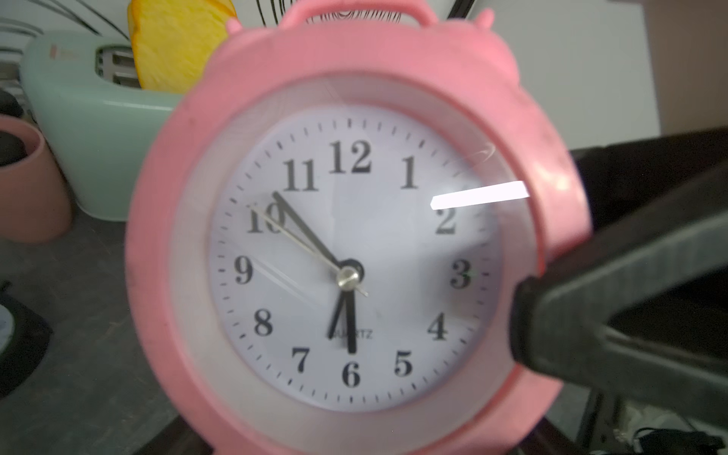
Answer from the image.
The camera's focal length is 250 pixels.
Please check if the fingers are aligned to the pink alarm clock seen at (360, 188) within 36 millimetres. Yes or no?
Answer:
No.
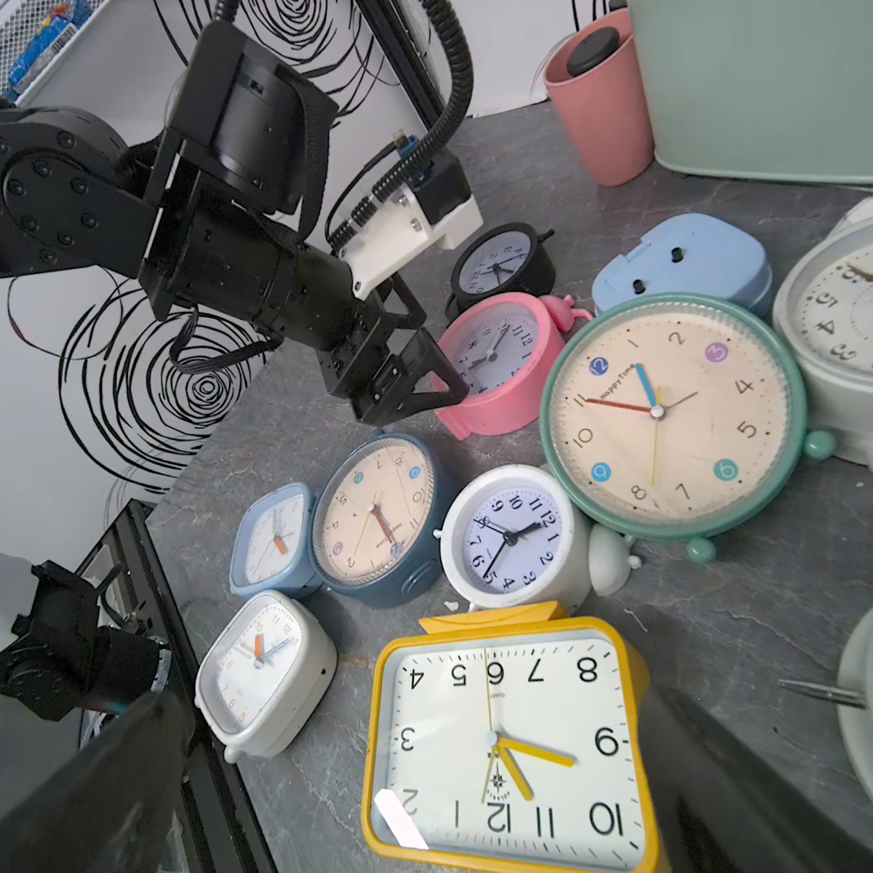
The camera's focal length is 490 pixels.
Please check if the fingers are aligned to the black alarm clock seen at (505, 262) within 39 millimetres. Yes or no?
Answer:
No.
